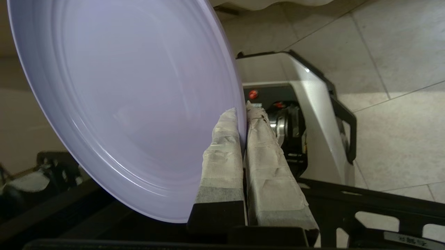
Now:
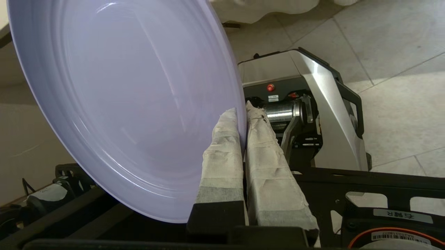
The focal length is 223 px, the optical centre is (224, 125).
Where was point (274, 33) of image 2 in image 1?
[278, 26]
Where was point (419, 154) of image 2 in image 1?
[432, 184]
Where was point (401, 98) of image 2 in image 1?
[421, 117]
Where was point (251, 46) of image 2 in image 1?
[247, 39]
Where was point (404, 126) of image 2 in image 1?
[419, 150]
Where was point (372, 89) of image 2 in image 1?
[387, 103]
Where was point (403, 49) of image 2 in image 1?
[431, 59]
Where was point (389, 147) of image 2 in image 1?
[399, 172]
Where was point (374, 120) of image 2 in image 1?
[384, 139]
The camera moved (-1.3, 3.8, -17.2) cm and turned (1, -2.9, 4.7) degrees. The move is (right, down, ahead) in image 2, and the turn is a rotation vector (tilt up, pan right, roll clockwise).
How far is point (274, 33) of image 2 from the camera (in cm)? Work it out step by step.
Same point in image 1: (278, 26)
Lens distortion: small
Corrected for the turn = (278, 26) rotated by (-1, 2.9, -4.7) degrees = (281, 25)
Shift in y = 25 - 33 = -8 px, too small to triangulate
Estimated depth ≈ 104.3 cm
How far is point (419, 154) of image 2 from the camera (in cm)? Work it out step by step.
Same point in image 1: (432, 184)
Lens distortion: small
Corrected for the turn = (432, 184) rotated by (-1, 2.9, -4.7) degrees = (460, 173)
Shift in x = 460 - 419 = 41 px
Pixels from centre = 460 - 224 = 236 px
Depth = (focal length · move right - pixels from centre · move ahead) / shift = (223 · (-1.3) - 236 · (-17.2)) / 41 = (-289.9 - (-4059.2)) / 41 = 3769.3 / 41 = 91.9 cm
